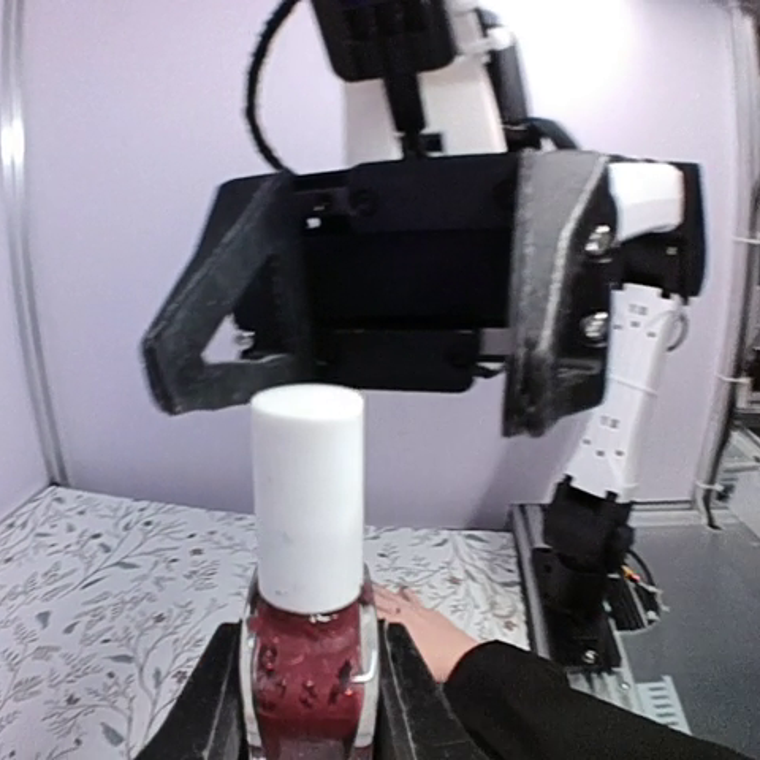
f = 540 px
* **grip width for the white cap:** 1.4 cm
